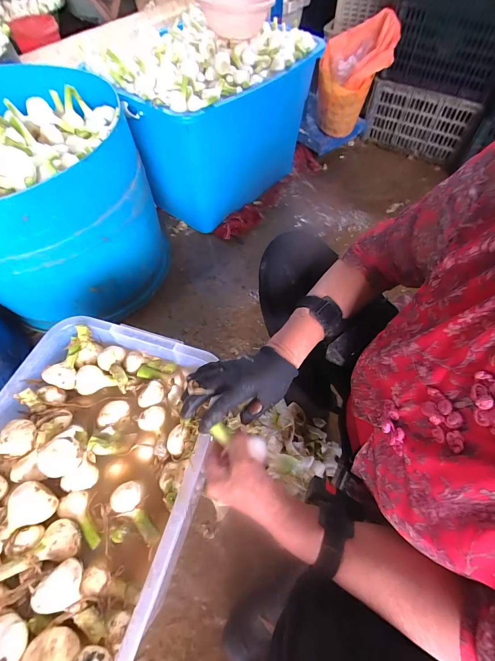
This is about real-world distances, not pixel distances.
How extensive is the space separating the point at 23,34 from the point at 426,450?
2.88 m

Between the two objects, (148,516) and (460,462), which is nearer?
(460,462)

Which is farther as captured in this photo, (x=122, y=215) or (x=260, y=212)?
(x=260, y=212)

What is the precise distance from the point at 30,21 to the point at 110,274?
2.14 meters

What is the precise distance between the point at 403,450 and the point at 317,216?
1141 millimetres

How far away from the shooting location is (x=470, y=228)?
240mm

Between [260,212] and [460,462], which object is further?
[260,212]

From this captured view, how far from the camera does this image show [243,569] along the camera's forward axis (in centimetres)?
60.0

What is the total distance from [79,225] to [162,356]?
1.186ft

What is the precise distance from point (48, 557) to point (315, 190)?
1426mm

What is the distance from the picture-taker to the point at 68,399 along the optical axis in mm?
549

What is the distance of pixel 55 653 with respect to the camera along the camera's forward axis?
34.4cm

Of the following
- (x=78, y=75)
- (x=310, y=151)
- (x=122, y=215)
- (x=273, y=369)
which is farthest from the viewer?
(x=310, y=151)

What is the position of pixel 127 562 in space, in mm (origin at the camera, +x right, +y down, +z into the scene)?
(-171, 332, 412)

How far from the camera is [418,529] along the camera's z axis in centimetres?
24.4

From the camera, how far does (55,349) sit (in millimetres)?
571

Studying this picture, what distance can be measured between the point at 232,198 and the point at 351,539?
126.4cm

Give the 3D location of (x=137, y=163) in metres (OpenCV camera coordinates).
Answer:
(-0.296, -0.446, 0.814)

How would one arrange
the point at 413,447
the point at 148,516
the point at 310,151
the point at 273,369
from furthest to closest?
the point at 310,151 > the point at 148,516 > the point at 273,369 > the point at 413,447

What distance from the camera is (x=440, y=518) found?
8.98 inches

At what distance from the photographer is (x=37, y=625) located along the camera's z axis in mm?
372

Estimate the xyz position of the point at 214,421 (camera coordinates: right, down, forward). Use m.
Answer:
(-0.038, 0.105, 0.338)

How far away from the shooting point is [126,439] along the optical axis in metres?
0.51
